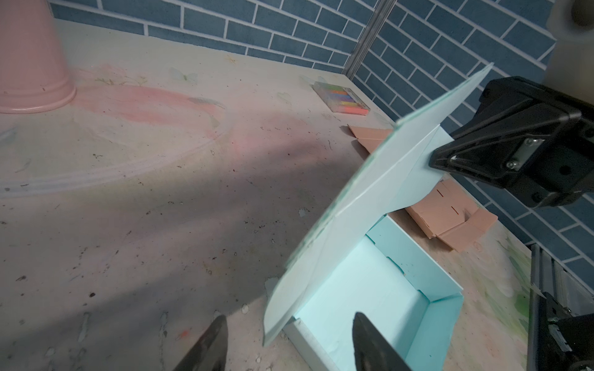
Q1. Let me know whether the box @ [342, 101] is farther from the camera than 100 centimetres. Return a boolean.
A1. False

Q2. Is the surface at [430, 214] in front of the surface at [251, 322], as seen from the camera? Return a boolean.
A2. False

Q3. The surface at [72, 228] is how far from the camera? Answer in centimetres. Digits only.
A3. 16.6

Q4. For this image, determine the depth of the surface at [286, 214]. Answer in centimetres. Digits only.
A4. 26.2

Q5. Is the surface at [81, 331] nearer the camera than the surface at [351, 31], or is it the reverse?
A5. surface at [81, 331]

